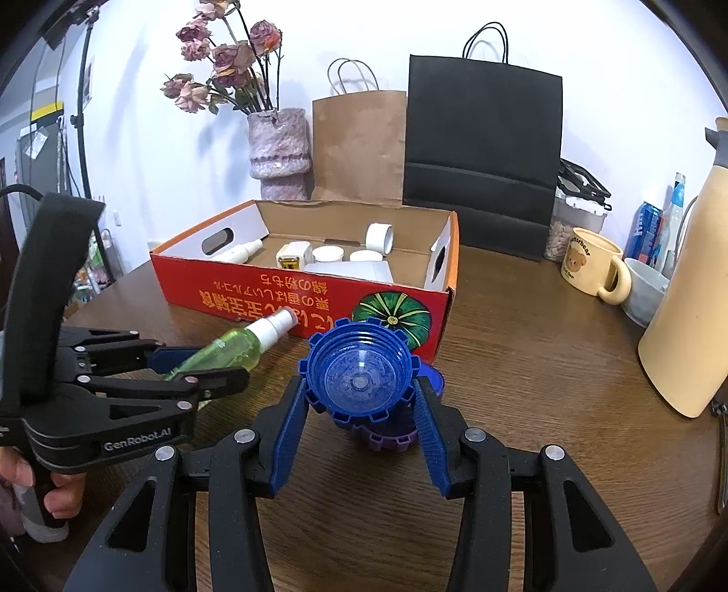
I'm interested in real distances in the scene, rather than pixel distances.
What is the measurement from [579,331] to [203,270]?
404 millimetres

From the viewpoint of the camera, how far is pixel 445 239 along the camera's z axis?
313 mm

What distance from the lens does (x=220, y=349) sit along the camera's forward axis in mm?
165

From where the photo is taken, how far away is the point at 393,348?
5.17 inches

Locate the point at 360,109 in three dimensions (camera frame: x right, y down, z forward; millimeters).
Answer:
(0, -370, 424)

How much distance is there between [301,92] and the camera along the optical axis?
479 millimetres

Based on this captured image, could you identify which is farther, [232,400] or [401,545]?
[232,400]

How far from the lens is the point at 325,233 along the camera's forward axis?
427mm

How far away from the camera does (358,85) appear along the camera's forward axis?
439 mm

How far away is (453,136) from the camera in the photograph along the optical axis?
1.168ft

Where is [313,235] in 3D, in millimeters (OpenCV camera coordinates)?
(-75, -119, 436)

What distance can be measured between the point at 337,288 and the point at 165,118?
3.349ft

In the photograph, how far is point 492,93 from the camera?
29.3 centimetres

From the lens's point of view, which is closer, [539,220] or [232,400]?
[232,400]

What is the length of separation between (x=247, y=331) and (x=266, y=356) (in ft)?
0.16

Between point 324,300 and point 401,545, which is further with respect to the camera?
point 324,300

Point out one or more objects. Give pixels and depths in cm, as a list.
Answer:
- blue ridged cap (359, 369): 12.8 cm

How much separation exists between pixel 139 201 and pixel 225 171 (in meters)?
0.66
